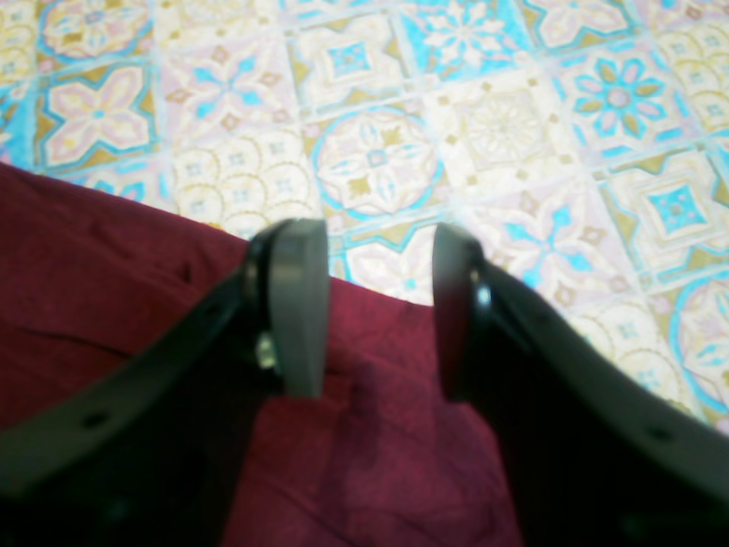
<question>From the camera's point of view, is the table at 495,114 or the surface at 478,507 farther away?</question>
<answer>My answer is the table at 495,114.</answer>
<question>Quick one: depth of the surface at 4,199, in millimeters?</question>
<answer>Its depth is about 259 millimeters.</answer>
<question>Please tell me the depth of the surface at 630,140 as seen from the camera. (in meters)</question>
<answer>Looks like 0.282 meters.</answer>
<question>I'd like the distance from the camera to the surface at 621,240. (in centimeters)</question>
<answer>Approximately 25.9 centimeters.</answer>
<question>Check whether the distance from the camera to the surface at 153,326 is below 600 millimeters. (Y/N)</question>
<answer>Y</answer>
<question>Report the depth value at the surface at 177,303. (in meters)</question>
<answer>About 0.241 meters.</answer>
